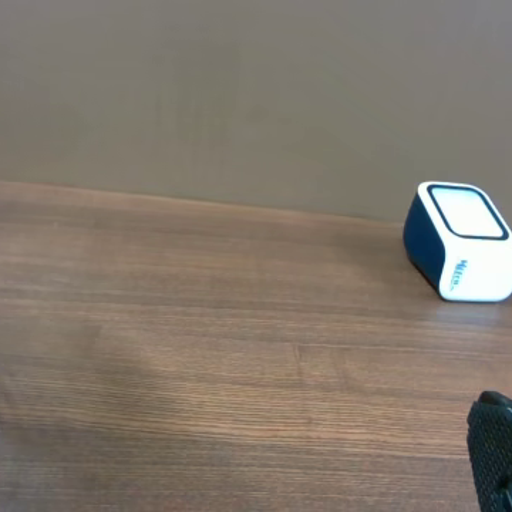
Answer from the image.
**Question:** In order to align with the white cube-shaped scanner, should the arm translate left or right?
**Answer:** right

